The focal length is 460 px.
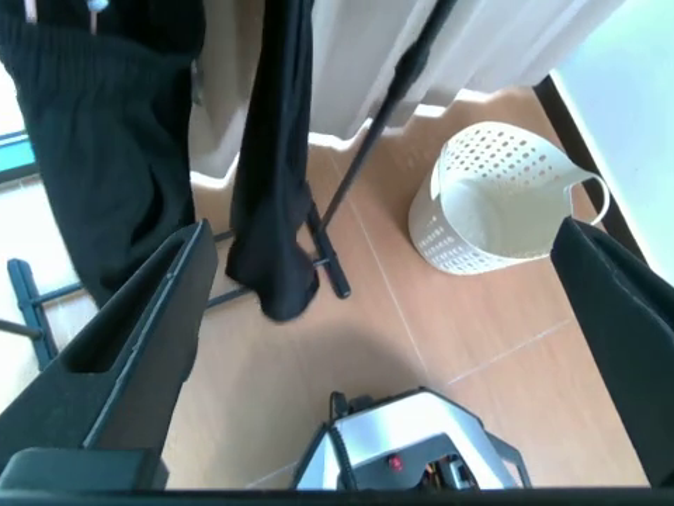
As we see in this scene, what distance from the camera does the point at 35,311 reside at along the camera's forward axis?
1.176m

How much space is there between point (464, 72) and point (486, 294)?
0.663 metres

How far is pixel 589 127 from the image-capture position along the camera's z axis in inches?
61.19

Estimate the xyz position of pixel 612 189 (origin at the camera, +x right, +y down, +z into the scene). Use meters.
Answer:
(0.946, -0.219, 1.523)

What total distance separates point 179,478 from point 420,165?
1.133m

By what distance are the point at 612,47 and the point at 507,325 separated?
93.6 cm

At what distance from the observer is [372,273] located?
136.4cm

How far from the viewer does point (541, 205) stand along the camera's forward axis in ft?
4.385

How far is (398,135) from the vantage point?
150.6 cm

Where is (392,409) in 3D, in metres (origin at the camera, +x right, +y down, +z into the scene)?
(0.126, 0.354, 1.027)

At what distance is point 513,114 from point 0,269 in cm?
164.9

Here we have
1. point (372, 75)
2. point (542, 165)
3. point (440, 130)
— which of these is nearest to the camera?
point (372, 75)

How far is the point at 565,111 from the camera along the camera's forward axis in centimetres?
157.9

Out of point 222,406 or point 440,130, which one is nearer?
point 222,406

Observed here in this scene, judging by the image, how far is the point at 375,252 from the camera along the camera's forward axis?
1.383 m

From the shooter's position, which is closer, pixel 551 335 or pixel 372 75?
pixel 372 75

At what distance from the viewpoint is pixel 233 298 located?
1268 mm

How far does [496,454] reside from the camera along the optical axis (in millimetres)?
1031

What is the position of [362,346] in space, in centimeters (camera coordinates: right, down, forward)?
(7.5, 26.6, 130.3)

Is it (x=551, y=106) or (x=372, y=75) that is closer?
(x=372, y=75)

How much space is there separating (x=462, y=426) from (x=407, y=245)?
569 millimetres

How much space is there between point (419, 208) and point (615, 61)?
0.816m

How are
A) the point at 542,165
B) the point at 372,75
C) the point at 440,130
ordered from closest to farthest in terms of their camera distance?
1. the point at 372,75
2. the point at 542,165
3. the point at 440,130
